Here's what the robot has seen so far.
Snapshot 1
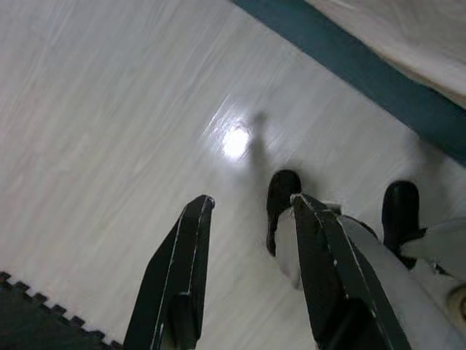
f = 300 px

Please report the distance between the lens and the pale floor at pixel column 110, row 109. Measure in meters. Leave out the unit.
0.667
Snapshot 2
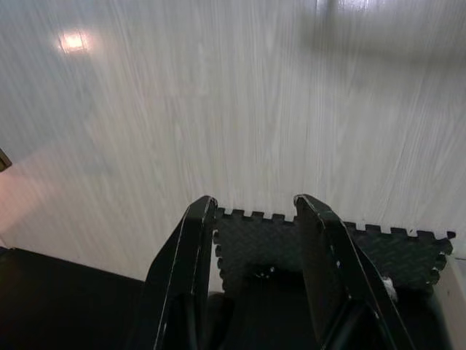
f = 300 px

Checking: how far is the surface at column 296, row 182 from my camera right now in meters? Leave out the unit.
0.671
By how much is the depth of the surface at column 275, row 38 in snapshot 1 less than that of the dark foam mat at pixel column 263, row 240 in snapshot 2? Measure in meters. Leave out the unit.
0.157
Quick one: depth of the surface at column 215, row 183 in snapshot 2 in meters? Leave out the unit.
0.733
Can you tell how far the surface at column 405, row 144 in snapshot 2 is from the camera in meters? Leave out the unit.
0.562
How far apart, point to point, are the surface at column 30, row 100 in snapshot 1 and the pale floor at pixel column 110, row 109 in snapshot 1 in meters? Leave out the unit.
0.184
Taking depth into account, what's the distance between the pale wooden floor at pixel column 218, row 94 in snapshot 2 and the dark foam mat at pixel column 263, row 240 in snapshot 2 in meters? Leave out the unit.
0.392
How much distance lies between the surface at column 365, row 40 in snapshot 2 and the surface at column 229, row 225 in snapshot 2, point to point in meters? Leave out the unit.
0.519
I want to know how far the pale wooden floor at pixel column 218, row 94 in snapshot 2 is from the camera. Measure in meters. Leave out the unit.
0.603
